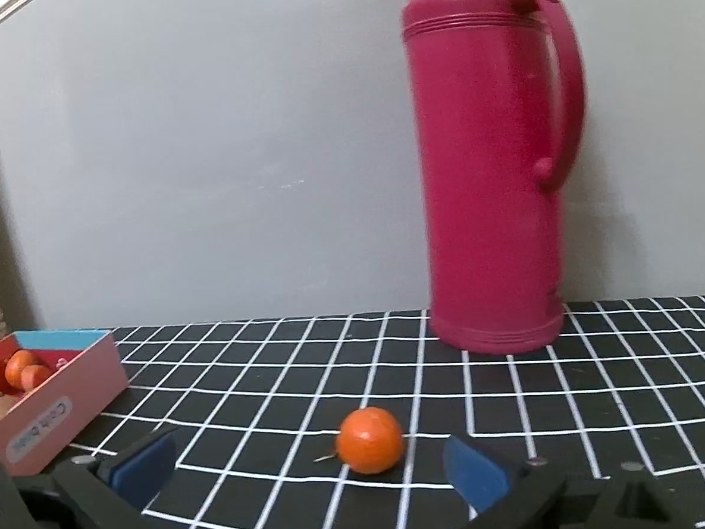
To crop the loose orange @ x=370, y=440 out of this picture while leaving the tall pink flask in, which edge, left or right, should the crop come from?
left

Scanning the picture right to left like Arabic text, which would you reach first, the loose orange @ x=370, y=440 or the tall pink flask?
the tall pink flask

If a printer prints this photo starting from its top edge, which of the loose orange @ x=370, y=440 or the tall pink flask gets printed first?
the tall pink flask

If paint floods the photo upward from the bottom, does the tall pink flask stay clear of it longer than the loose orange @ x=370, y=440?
yes

